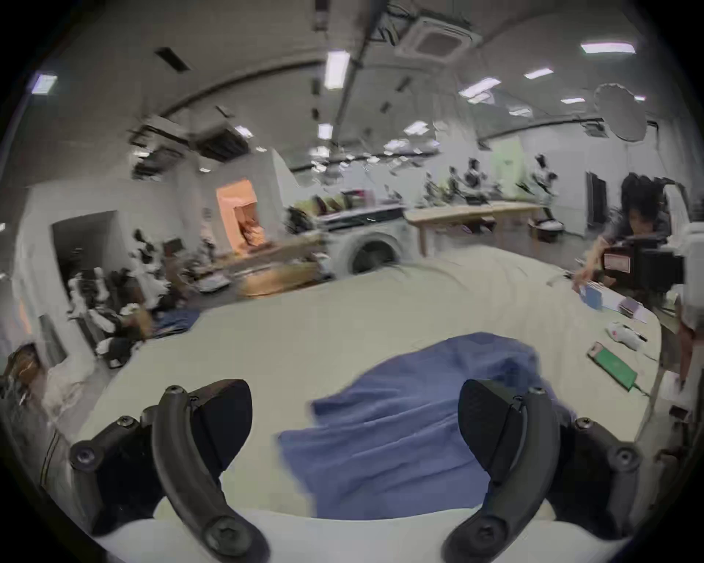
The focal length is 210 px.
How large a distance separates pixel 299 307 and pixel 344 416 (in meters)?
0.582

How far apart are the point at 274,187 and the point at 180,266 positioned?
3.436 metres

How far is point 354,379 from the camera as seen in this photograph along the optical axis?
16.58 inches

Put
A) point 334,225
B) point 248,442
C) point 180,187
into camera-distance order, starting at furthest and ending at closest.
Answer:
point 180,187 → point 334,225 → point 248,442

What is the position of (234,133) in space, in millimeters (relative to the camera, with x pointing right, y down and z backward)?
(-2789, -3500, -3586)

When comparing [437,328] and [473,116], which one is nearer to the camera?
[437,328]

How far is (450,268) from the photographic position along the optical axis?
928mm

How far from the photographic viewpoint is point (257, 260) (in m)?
1.407

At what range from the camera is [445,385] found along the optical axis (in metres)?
0.339

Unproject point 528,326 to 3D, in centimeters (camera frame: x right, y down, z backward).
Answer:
(46.9, 11.9, -42.0)

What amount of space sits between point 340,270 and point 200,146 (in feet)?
16.985

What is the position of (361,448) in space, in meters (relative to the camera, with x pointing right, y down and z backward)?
(0.014, 0.258, -0.256)

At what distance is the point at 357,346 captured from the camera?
53.3 cm

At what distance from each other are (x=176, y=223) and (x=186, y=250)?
800 mm

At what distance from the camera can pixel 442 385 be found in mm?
339

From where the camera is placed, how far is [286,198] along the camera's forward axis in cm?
583.4

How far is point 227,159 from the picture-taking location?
4229mm

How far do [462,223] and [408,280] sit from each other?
0.923 m

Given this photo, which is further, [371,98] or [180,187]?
[371,98]

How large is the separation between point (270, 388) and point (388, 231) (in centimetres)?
121.3

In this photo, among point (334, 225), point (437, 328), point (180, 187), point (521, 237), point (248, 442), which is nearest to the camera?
point (248, 442)

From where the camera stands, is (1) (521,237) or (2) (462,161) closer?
(1) (521,237)

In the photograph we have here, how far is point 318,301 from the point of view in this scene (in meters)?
0.869
